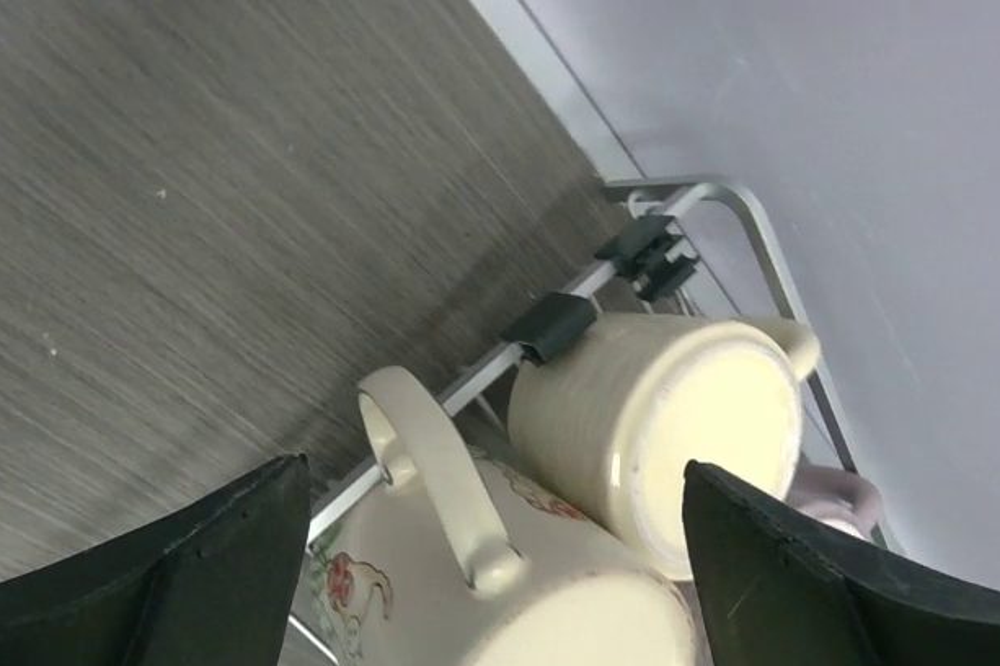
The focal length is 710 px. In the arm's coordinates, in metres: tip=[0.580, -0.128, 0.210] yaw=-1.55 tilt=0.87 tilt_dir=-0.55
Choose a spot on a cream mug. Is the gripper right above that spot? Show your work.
Cream mug: pixel (508, 629)
Spot straight below the gripper: (266, 375)
Offset right in the picture: about 0.019 m
Offset up in the picture: about -0.051 m
Picture right, in the arm's axes = (cos(yaw), sin(yaw)) = (cos(-1.55), sin(-1.55)) = (0.021, -1.000)
Picture up, in the arm's axes = (-sin(yaw), cos(yaw)) = (1.000, 0.021)
Move = offset right * picture right + offset up * picture up = 0.019 * (0.021, -1.000) + (-0.051) * (1.000, 0.021) = (-0.051, -0.020) m
New position = tip + move = (0.580, -0.128) + (-0.051, -0.020) = (0.529, -0.148) m
Distance to move = sqrt((-0.051)^2 + (-0.020)^2) = 0.055 m
Lined up (within 0.02 m)? 0.055 >= 0.02, so no
